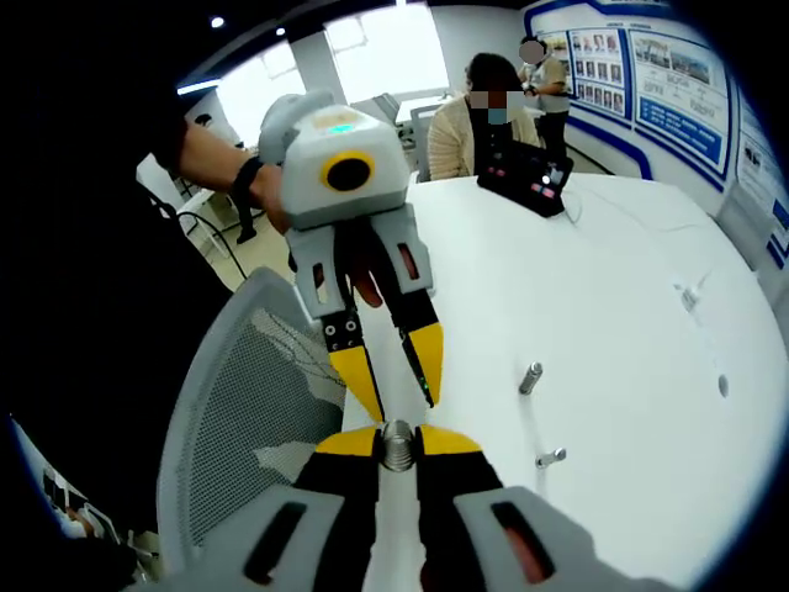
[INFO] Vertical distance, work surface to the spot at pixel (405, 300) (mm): 174
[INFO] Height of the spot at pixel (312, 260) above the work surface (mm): 203
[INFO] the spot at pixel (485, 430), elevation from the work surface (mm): 0
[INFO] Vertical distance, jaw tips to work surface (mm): 152
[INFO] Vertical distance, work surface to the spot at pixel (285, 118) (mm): 287
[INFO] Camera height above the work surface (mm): 285
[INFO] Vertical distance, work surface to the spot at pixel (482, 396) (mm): 0
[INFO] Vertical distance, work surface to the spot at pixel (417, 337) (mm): 163
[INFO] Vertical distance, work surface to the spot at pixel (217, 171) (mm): 272
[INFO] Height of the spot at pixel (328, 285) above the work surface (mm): 192
